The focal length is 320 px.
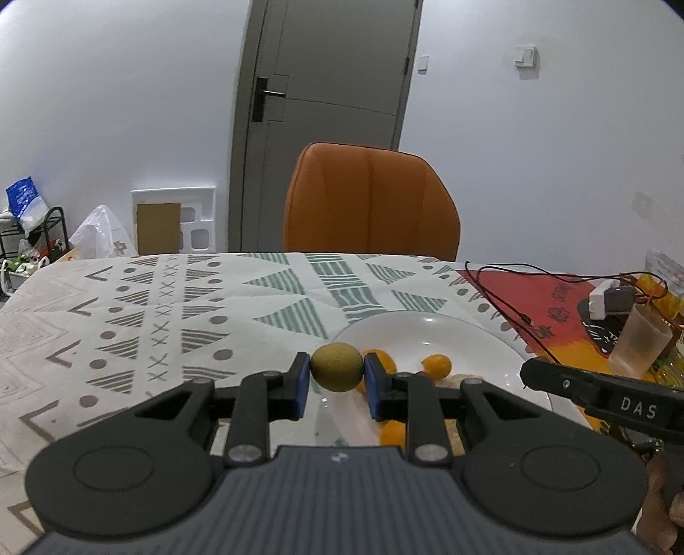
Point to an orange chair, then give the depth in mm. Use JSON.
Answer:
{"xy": [370, 201], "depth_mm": 775}

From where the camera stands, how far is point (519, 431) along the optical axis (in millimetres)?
61

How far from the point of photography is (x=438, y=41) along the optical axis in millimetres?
1167

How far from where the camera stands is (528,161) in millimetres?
853

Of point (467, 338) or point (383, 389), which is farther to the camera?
point (467, 338)

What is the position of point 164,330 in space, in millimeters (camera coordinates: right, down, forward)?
(-175, 46, 285)

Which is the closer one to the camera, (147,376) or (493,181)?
(147,376)

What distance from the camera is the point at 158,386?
22.5 cm

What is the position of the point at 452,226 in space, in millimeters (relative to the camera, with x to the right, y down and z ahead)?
(297, -152, 787)

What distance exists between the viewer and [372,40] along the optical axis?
1300mm

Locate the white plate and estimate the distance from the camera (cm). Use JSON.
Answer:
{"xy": [479, 337], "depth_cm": 30.6}

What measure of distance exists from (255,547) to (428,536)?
2.7cm

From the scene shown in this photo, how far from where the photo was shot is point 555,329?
1.369 feet

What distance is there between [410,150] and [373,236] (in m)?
0.992

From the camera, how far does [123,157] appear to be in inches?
49.04

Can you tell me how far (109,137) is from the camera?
1163mm

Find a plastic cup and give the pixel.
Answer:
[639, 342]

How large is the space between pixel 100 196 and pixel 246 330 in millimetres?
1607

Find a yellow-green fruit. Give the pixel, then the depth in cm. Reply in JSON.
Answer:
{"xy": [337, 372], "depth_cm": 13.9}

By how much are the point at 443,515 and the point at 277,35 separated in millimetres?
1721

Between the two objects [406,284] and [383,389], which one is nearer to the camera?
[383,389]
